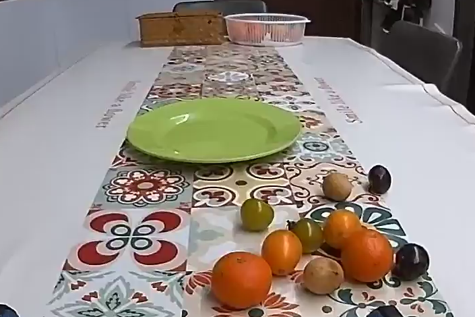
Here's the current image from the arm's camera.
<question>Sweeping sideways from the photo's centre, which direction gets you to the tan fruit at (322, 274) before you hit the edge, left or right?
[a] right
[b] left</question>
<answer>[a]</answer>
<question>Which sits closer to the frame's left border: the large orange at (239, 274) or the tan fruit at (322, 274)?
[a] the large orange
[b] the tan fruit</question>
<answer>[a]</answer>
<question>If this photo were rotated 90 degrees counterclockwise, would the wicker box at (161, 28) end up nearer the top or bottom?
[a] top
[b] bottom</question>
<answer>[b]</answer>
